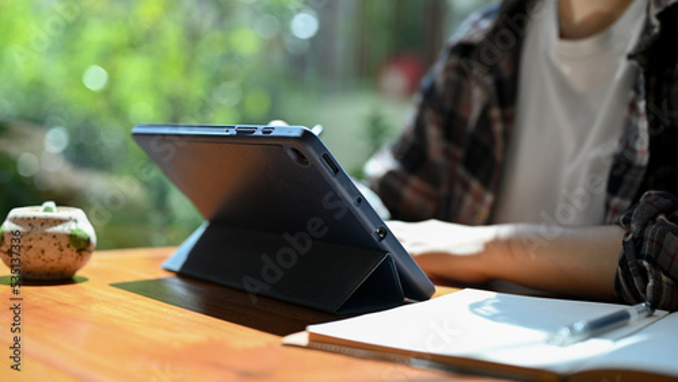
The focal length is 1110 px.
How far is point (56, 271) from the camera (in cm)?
79.9
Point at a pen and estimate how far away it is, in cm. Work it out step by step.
Location: (600, 324)
Opposite edges: (548, 342), (651, 308)
Size in pixels = √((651 - 548)² + (342 - 308)²) = 108 px
Real size ≈ 6.2 cm
Distance from the camera = focal length × real size / size in pixels = 1110 × 6.2 / 108 = 63.7 cm
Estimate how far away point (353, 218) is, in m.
0.711
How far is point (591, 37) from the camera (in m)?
1.102
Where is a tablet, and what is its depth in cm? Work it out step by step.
Location: (274, 190)
Opposite edges: (136, 128), (434, 287)
Size in pixels = √((434 - 136)² + (287 - 128)²) = 338 px
Real size ≈ 22.7 cm
Distance from the camera = focal length × real size / size in pixels = 1110 × 22.7 / 338 = 74.5 cm
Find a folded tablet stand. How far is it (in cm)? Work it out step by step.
Location: (290, 268)
Opposite edges: (176, 249), (402, 287)
Size in pixels = √((402 - 176)² + (287 - 249)²) = 229 px
Real size ≈ 15.7 cm
Distance from the camera = focal length × real size / size in pixels = 1110 × 15.7 / 229 = 76.1 cm
